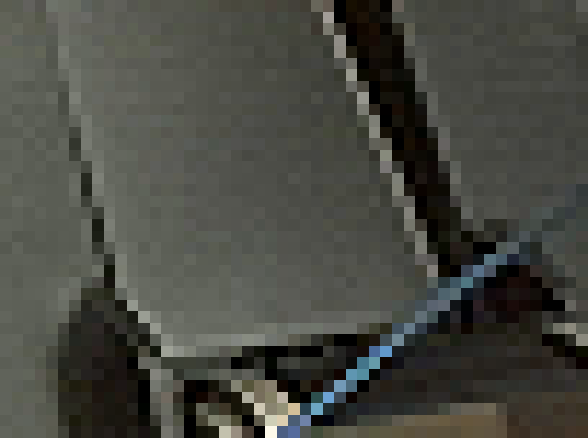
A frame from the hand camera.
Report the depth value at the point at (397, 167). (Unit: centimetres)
Maybe 56.9 cm.
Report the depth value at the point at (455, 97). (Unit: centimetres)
Maybe 57.1 cm.
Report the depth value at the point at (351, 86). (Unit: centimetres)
Maybe 58.2 cm.
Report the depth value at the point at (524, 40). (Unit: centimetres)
Maybe 60.8 cm.
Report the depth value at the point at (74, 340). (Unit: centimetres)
Maybe 42.3 cm.
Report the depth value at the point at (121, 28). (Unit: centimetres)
Maybe 52.7 cm.
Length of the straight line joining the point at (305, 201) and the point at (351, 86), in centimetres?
roughly 8.2 cm
